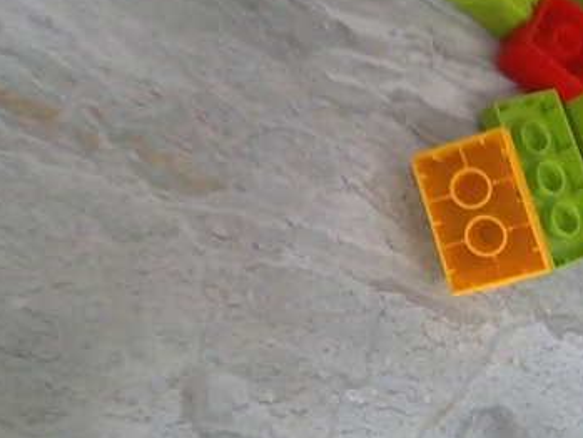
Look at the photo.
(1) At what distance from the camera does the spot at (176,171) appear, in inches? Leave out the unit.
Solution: 8.0
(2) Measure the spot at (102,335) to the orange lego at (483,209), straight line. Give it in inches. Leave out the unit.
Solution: 4.9
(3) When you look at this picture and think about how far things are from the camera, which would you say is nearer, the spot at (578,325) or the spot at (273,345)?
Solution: spot at (273,345)
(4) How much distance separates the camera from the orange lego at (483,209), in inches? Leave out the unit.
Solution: 8.5
